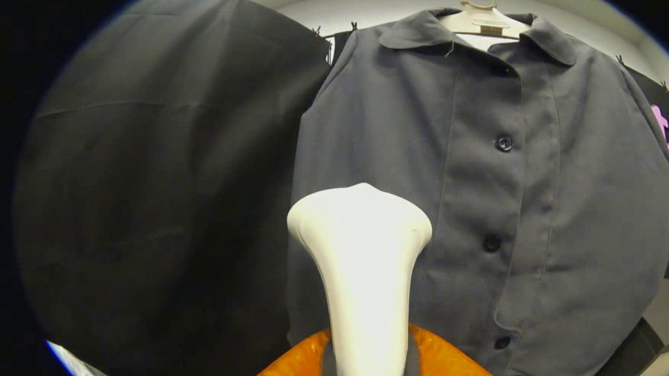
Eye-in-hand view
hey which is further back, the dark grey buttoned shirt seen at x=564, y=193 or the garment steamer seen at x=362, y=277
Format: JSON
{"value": "dark grey buttoned shirt"}
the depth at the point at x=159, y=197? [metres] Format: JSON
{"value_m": 0.51}
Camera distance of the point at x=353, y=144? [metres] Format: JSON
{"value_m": 0.25}
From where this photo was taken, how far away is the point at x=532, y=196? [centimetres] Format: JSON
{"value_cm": 16}
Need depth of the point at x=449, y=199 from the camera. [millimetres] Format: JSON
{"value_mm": 199}
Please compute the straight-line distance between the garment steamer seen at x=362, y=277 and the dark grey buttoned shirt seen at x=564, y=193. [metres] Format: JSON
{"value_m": 0.19}
